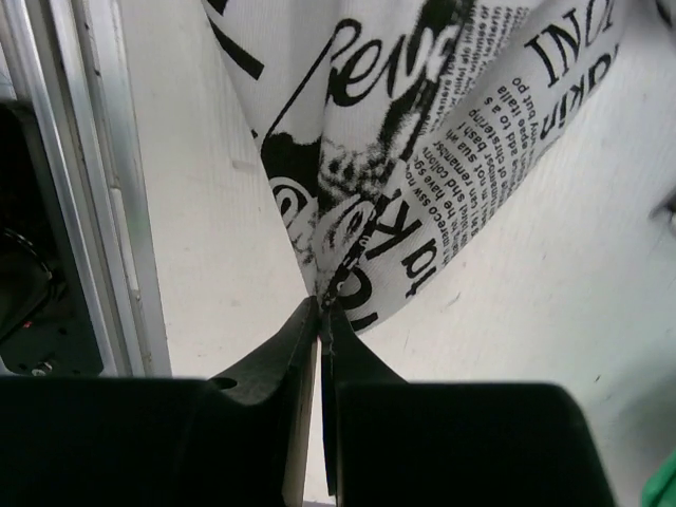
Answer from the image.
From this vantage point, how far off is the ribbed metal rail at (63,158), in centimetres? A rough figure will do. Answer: about 23 cm
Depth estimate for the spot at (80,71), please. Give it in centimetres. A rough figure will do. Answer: about 20 cm
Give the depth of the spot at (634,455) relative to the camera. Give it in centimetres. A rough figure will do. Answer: about 32 cm
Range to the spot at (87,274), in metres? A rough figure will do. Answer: about 0.27 m
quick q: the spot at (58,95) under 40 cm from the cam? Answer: yep
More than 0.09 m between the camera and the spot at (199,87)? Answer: yep
